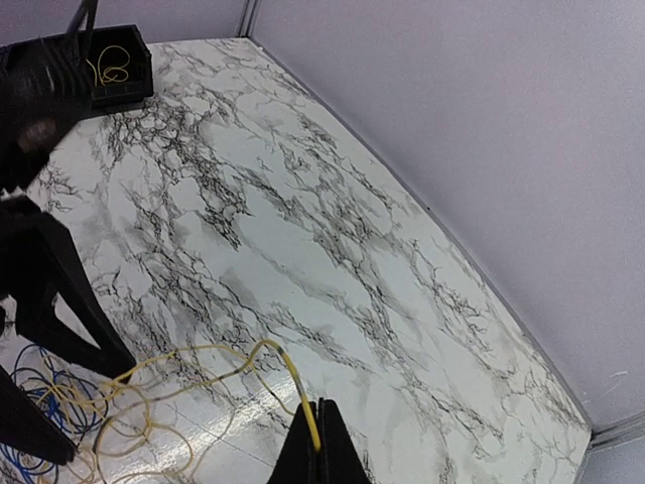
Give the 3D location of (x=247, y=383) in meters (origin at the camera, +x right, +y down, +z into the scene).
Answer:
(-0.062, 0.134, 0.301)

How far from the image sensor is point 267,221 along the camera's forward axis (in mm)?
426

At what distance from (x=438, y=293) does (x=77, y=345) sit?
427mm

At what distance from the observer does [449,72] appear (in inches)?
18.50

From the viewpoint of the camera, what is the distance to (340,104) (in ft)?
2.158

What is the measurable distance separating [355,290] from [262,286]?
112mm

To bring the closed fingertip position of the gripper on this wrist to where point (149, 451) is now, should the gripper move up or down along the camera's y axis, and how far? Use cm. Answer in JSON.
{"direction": "down", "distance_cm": 12.6}

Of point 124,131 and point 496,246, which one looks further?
point 496,246

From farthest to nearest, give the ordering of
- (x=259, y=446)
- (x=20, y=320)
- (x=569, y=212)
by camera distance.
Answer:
1. (x=569, y=212)
2. (x=259, y=446)
3. (x=20, y=320)

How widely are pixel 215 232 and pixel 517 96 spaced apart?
44.6 centimetres

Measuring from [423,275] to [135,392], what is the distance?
1.248 feet

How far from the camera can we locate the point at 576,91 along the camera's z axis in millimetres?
338

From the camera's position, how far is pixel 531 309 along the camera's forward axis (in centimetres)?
48.2

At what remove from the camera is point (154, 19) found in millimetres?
625

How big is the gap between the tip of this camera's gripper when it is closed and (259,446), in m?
0.223

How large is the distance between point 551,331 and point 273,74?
0.715 metres

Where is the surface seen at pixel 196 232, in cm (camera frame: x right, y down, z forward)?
(-13.4, -0.7, 38.0)

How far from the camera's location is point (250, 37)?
0.796 m

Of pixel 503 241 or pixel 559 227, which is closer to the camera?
pixel 559 227

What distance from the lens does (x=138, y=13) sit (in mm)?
588

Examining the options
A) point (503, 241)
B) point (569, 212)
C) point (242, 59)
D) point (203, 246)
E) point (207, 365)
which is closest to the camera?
point (207, 365)

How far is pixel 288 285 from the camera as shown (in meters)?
0.382

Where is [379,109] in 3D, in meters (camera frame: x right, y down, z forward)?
(0.119, -0.235, 0.596)

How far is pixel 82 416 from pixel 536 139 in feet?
2.020

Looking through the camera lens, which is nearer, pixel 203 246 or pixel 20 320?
pixel 20 320

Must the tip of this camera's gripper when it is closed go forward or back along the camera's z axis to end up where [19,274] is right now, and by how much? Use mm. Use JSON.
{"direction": "forward", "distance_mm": 36}

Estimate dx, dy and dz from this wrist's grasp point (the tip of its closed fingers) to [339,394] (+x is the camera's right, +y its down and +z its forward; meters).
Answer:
(0.024, 0.104, 0.230)
